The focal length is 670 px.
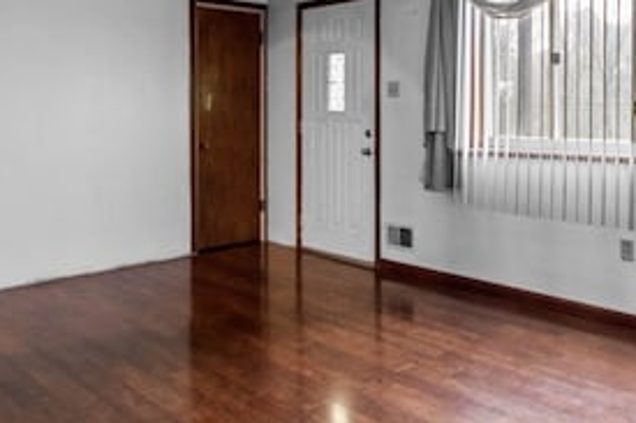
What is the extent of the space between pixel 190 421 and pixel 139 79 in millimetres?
3295

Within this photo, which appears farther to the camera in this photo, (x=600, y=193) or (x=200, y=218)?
(x=200, y=218)

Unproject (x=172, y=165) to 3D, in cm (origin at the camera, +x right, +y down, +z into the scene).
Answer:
(-116, -42, 573)

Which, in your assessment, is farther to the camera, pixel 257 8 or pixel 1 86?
pixel 257 8

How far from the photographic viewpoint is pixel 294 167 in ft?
19.5

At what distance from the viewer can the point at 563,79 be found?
12.2 ft

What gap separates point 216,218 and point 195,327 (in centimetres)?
207

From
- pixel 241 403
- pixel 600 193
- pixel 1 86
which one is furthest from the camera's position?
pixel 1 86

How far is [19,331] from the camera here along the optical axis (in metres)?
4.13

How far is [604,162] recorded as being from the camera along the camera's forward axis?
11.7ft

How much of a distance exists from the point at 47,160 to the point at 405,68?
8.76 feet

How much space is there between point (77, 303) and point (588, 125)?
335 centimetres

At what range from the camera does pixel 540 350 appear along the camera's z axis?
346 cm

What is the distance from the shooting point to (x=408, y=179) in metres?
4.95

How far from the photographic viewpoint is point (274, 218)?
20.6ft

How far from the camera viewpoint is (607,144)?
3.54 m

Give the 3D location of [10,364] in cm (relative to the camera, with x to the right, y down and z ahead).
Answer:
(-145, 70, 365)

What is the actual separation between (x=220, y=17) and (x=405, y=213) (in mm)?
2427

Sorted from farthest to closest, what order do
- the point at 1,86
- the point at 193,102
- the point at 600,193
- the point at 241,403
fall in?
the point at 193,102 > the point at 1,86 > the point at 600,193 > the point at 241,403

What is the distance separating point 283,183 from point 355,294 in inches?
69.9

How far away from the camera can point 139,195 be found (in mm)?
5592

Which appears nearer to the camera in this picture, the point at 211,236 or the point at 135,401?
the point at 135,401

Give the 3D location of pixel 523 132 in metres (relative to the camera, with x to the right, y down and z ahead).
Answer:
(1.29, -0.49, 4.00)
